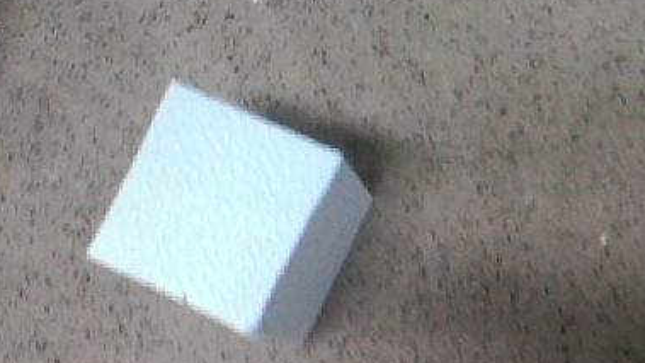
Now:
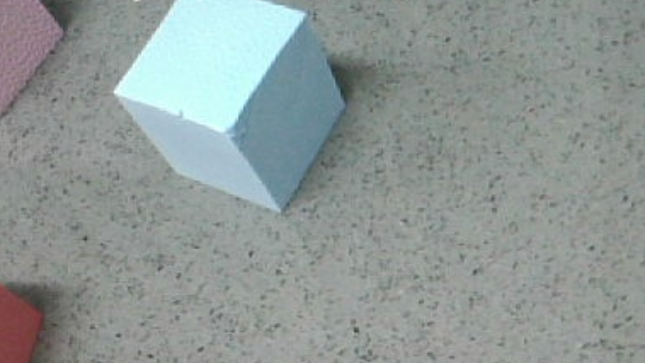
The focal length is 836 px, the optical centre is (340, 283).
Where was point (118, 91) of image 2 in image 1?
[93, 250]
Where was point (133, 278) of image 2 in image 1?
out of view
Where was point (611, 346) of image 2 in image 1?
out of view
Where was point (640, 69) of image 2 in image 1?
out of view
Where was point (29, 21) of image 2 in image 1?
out of view
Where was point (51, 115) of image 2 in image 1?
out of view
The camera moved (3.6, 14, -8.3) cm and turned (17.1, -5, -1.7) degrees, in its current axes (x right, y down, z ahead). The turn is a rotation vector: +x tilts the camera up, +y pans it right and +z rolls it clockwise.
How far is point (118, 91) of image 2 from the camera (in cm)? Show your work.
Match in image 1: (93, 250)
Lens distortion: small
Corrected for the turn = (93, 250) rotated by (-17.1, 5, 1.7) degrees = (162, 496)
Disparity in y = 496 - 91 = 405 px
Pixels from centre = 496 - 283 = 213 px
Depth = (focal length * move down - pixels from centre * move ahead) / disparity = (836 * 14 - 213 * (-8.3)) / 405 = (11704 - (-1767.9)) / 405 = 13471.9 / 405 = 33.3 cm
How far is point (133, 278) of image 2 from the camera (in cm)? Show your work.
Match in image 1: out of view, so can't triangulate
Depth by eye: about 36.8 cm
